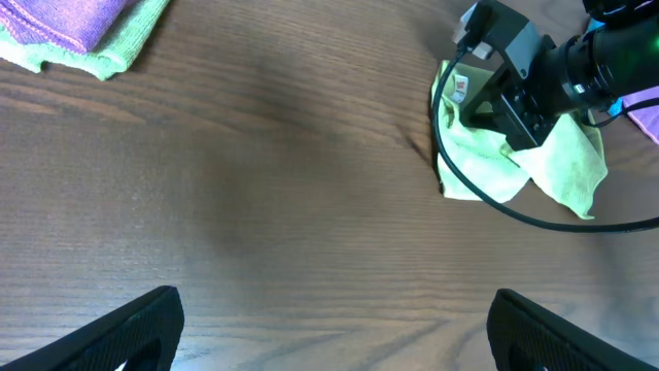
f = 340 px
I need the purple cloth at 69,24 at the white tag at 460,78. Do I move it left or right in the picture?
right
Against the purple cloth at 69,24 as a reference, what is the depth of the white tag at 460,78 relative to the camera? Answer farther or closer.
farther
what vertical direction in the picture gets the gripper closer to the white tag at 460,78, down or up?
up
